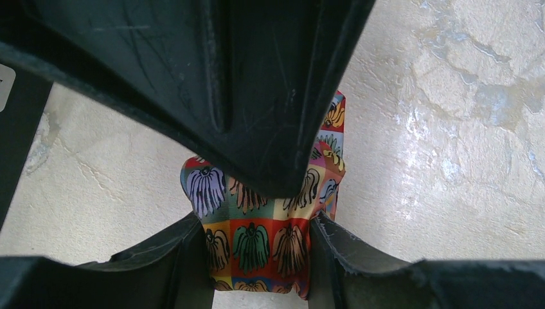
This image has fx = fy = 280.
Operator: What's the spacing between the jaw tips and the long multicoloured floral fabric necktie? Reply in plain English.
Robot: Around 1.7 inches, I'd say.
